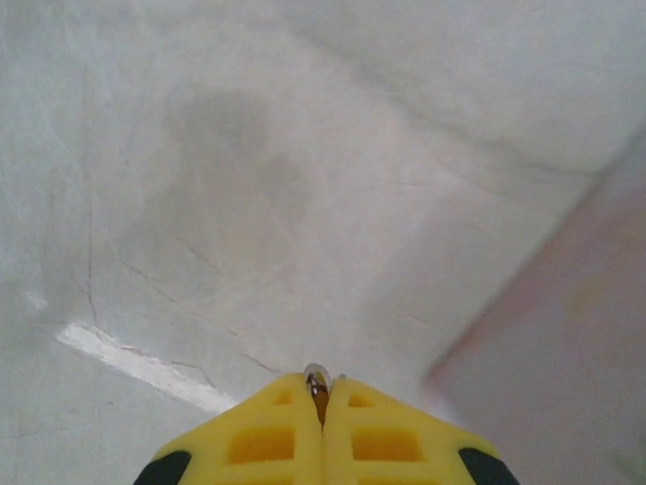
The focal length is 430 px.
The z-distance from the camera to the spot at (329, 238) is 0.150 metres.
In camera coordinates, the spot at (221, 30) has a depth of 0.126 metres.
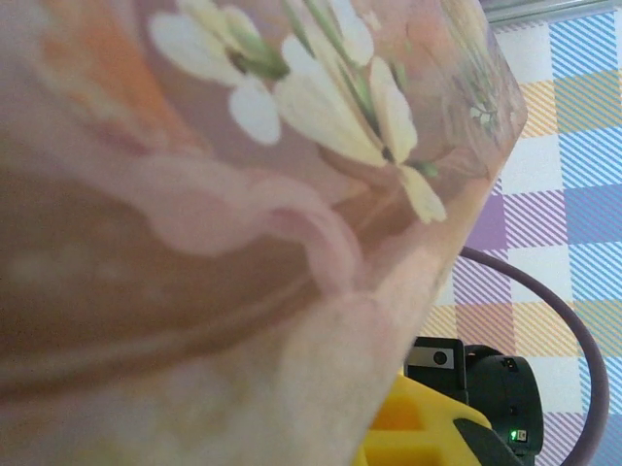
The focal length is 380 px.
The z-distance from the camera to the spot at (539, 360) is 0.610 metres.
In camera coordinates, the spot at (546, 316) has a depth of 0.608 metres.
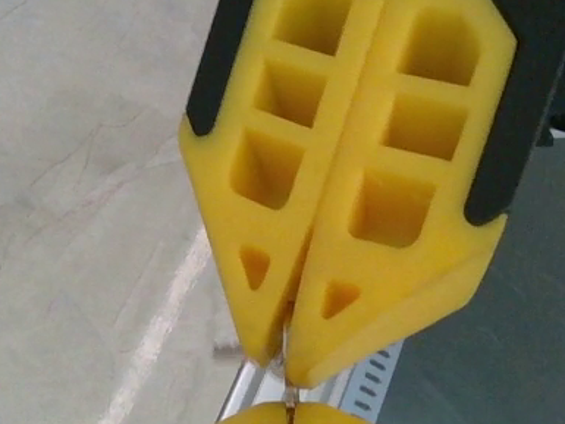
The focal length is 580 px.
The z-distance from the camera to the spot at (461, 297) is 0.086 metres.
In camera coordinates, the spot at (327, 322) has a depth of 0.083 metres.
